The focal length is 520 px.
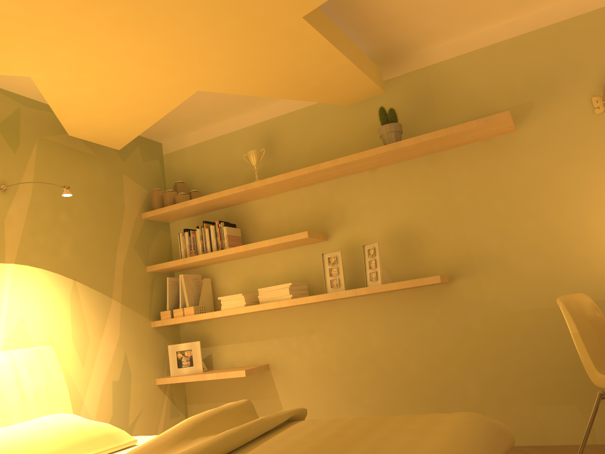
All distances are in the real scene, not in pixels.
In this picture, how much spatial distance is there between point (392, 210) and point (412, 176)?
0.25 meters

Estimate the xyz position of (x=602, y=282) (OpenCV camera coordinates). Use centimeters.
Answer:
(159, 29, 278)

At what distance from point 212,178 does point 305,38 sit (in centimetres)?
173

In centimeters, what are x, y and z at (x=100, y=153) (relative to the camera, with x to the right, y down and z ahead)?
(-141, -51, 365)

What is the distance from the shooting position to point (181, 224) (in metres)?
4.10

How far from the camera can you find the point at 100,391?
10.7 feet

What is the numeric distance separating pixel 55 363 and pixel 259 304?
3.98 feet

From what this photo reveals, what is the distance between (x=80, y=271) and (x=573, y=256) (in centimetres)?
291

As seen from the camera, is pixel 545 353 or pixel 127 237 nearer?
pixel 545 353

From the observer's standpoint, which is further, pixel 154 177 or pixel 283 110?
pixel 154 177

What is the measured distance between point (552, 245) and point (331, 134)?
1.55 meters

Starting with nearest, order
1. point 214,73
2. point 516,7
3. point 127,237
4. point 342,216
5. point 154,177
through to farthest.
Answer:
1. point 214,73
2. point 516,7
3. point 342,216
4. point 127,237
5. point 154,177

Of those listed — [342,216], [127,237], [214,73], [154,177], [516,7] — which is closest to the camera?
[214,73]

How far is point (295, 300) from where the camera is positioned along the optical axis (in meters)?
3.25

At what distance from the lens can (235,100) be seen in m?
3.67

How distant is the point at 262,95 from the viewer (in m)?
3.07

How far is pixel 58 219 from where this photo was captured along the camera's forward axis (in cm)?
323

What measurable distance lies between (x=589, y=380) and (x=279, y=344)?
1.87 meters

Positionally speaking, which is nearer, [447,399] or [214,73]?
[214,73]

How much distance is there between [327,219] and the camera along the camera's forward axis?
3537mm

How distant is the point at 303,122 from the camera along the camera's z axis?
12.1 feet

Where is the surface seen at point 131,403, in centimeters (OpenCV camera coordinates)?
(-113, 116, 345)

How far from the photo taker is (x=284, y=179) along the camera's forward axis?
3.37 meters
